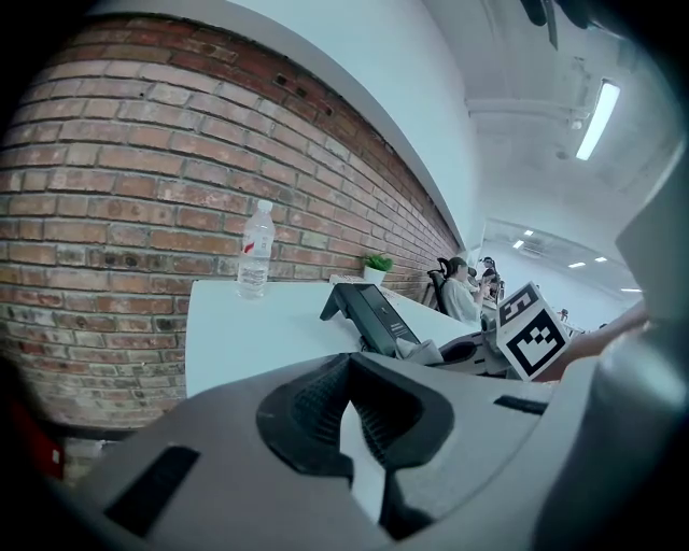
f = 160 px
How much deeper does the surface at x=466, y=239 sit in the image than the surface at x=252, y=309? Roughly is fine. about 183 cm
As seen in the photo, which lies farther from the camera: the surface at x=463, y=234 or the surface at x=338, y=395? the surface at x=463, y=234
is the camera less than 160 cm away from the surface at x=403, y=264 yep
